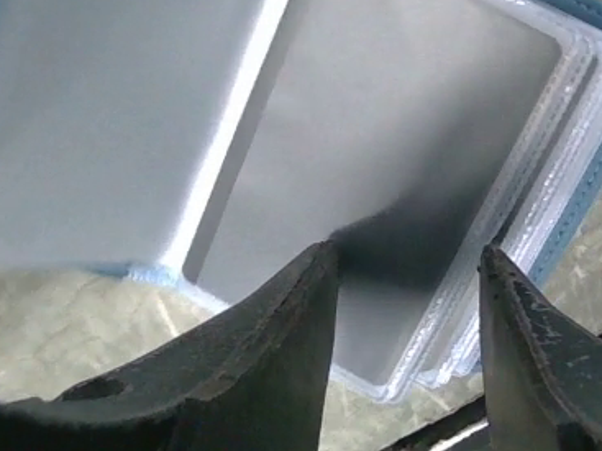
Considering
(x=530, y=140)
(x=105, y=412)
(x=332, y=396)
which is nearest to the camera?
(x=105, y=412)

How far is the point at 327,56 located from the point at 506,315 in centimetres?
7.9

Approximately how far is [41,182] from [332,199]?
2.39 inches

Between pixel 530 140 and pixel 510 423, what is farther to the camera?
pixel 530 140

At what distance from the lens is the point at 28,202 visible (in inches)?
6.34

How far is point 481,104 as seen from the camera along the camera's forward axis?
145 mm

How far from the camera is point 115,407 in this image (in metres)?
0.072

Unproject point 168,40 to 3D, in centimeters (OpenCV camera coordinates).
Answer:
(-2.7, -3.8, 15.2)

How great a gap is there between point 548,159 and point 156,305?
106mm

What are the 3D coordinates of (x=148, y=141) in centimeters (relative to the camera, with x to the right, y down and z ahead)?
(-3.3, -1.9, 16.4)

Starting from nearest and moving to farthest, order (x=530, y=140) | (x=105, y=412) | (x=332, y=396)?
(x=105, y=412), (x=530, y=140), (x=332, y=396)

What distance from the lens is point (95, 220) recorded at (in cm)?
17.0

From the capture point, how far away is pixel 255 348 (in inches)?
3.67

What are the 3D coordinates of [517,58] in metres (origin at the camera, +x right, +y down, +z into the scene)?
(0.044, -0.034, 0.139)

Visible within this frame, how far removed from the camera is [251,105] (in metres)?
0.167

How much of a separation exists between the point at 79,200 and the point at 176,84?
0.033m

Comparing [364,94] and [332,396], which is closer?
[364,94]

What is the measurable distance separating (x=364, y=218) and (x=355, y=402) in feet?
0.226

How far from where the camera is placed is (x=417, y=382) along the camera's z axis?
7.75 inches

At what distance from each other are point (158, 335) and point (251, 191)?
0.165 feet

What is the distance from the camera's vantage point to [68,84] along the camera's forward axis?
0.148 m

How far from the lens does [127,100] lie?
0.155 metres

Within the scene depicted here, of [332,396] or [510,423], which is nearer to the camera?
[510,423]
